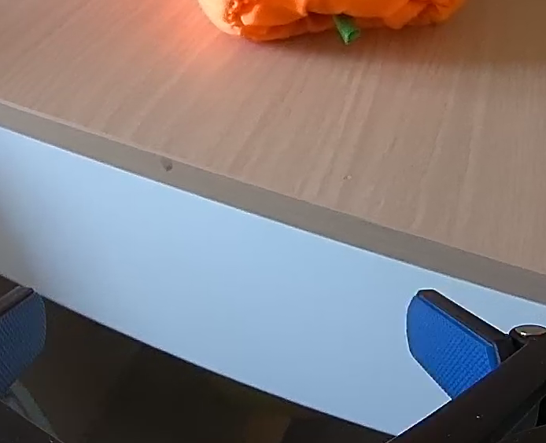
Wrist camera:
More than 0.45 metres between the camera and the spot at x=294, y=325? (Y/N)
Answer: N
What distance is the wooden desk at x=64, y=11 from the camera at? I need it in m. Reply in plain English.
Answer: The wooden desk at x=64, y=11 appears at a camera distance of 0.283 metres.
